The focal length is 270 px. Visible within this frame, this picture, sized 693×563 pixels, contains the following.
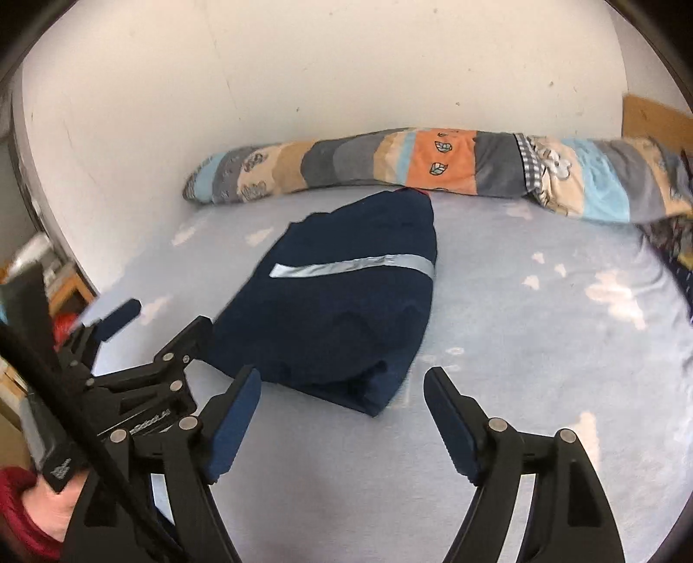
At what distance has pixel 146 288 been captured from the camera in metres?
0.570

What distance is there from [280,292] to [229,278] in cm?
21.6

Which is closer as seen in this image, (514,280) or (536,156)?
(514,280)

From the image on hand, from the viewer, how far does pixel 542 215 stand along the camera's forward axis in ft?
1.431

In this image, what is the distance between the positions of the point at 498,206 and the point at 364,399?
1.716ft

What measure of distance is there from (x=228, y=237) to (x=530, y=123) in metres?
1.212

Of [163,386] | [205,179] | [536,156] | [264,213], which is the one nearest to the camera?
[163,386]

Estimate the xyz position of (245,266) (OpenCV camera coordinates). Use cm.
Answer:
(-19.1, -6.4, 50.5)

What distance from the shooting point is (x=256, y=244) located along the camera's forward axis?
0.570 metres

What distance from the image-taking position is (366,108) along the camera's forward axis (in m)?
0.952

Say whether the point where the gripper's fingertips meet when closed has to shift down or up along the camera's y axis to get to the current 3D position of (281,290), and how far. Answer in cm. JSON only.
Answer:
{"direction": "up", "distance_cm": 4.6}

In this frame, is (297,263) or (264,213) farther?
(264,213)

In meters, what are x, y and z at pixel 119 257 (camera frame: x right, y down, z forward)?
(-0.867, -0.159, 0.768)

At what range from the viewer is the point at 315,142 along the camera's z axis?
736 millimetres

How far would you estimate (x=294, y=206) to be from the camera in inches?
27.71

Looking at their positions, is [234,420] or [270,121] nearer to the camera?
[234,420]

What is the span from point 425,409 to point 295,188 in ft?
2.436

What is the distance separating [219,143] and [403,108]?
0.904m

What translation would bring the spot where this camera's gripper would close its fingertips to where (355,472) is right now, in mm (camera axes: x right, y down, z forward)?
(11, 114, 66)

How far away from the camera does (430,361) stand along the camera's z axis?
265 millimetres

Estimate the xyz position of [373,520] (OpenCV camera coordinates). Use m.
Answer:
(0.026, 0.179, 0.158)

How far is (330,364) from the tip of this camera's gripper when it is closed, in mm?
109

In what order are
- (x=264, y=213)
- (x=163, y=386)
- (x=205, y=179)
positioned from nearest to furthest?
1. (x=163, y=386)
2. (x=264, y=213)
3. (x=205, y=179)

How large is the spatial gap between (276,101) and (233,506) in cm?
148.1

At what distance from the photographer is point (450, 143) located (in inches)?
21.99

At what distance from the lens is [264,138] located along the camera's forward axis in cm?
120.7

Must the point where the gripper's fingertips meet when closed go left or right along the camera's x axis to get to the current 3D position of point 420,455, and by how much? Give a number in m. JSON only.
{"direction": "right", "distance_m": 0.067}
